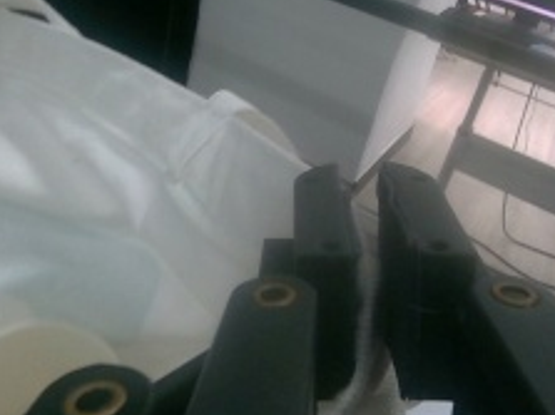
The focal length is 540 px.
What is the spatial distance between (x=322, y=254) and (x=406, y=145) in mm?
2490

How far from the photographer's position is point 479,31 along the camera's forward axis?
1031 mm

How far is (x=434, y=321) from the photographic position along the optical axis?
75 millimetres

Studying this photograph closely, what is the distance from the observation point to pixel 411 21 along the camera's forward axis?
3.551 feet

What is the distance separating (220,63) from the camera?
6.575 feet

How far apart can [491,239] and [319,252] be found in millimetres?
2002

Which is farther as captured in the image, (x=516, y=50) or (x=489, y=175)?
(x=489, y=175)

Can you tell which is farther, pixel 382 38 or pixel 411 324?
pixel 382 38

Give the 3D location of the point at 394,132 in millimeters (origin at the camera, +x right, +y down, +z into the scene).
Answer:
(495, -315, 2243)

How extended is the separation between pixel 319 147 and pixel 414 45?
0.49 meters

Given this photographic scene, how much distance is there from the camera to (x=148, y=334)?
0.21m

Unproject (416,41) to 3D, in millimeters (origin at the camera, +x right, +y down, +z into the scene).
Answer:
(491, -586, 1845)

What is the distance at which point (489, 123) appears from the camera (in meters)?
2.04

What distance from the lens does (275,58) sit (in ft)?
6.20

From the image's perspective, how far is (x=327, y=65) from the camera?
5.944ft

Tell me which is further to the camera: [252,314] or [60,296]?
[60,296]

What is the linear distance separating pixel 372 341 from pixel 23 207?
0.17m

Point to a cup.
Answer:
(21, 376)
